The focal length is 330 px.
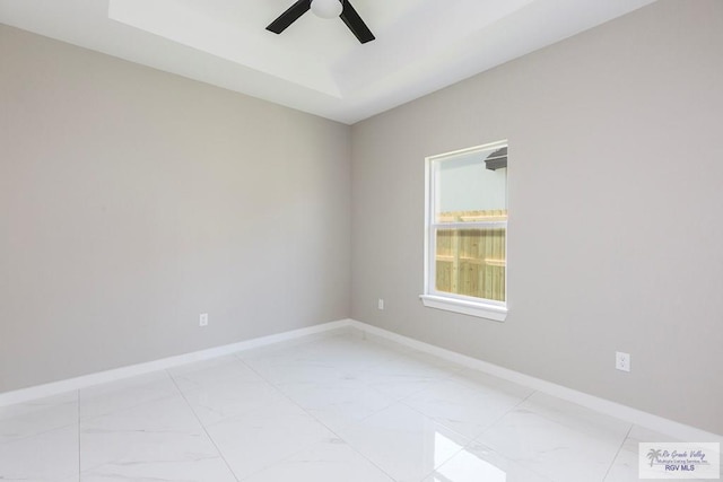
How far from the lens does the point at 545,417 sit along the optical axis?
7.01ft

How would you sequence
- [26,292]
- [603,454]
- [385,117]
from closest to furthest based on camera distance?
[603,454] < [26,292] < [385,117]

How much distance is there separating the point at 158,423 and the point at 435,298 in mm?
2348

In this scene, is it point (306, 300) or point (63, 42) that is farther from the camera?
point (306, 300)

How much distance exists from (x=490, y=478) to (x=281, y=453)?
1.06 metres

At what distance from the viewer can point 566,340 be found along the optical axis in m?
2.34

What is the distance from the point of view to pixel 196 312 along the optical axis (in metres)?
3.05

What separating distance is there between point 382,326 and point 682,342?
8.25 ft

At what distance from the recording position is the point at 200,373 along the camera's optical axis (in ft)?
9.20

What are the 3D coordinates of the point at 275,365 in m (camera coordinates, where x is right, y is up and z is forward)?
(-0.78, -1.11, 2.98)

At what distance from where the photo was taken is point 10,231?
225 centimetres

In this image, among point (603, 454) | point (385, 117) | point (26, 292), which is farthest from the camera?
point (385, 117)

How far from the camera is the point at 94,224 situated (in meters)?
2.54

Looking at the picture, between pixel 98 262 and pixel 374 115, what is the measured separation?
3015 millimetres

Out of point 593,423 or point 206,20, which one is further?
point 206,20

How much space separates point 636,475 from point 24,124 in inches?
166

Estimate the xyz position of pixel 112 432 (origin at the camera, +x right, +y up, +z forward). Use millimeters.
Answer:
(-1456, -1122, 1941)

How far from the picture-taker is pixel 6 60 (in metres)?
2.22

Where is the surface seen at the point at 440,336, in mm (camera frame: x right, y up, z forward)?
(750, -918, 3176)

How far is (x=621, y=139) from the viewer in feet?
6.89

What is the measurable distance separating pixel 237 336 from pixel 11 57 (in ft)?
8.81

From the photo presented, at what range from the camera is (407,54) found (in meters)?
2.67

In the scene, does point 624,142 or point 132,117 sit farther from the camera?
point 132,117
